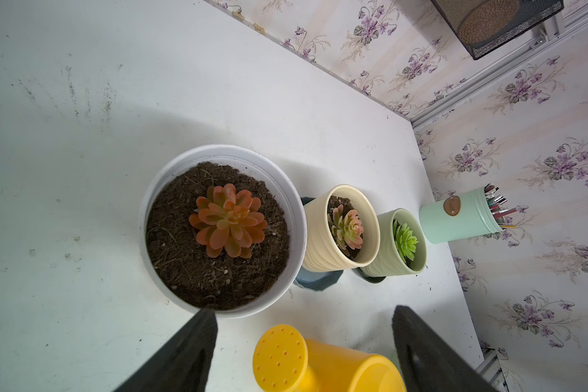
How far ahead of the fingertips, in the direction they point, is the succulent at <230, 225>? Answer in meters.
0.091 m
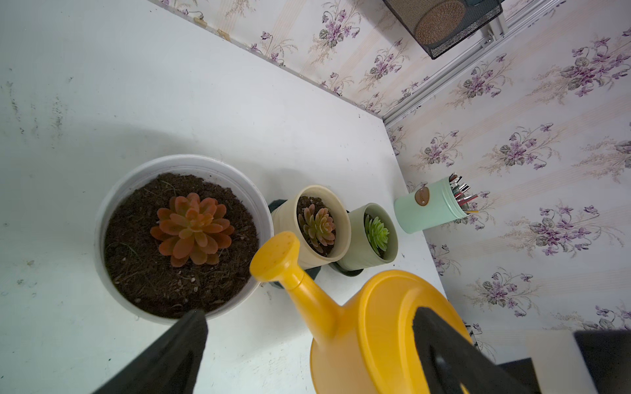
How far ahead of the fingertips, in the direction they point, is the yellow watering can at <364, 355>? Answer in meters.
0.019 m
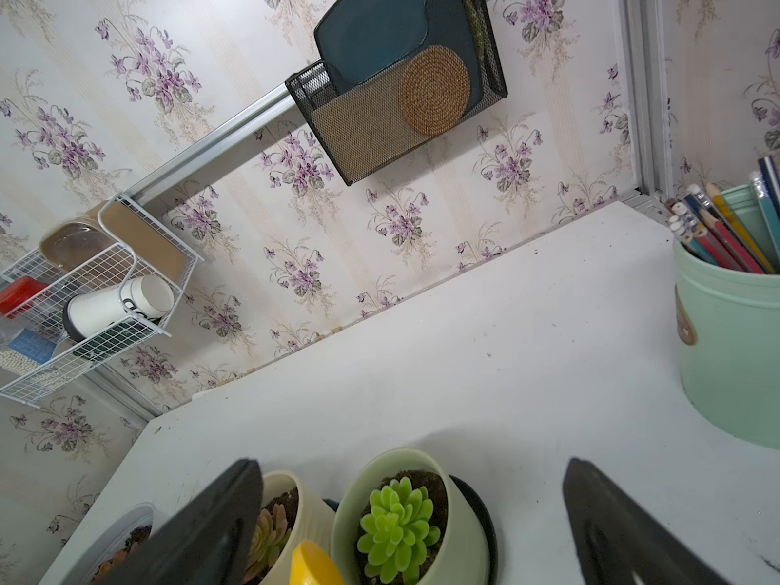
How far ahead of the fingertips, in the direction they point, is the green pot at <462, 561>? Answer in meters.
0.063 m
